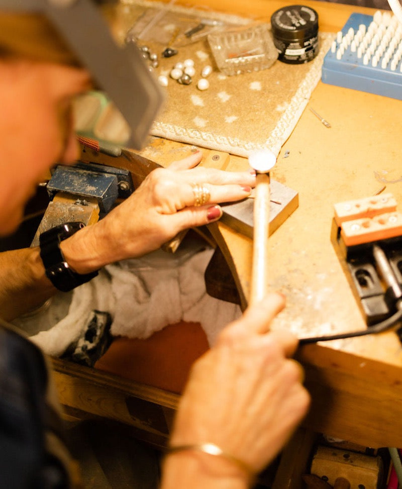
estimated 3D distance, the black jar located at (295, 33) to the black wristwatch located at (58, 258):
14.8in.
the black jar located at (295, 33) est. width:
2.8in.
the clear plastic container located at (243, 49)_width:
3.0in.
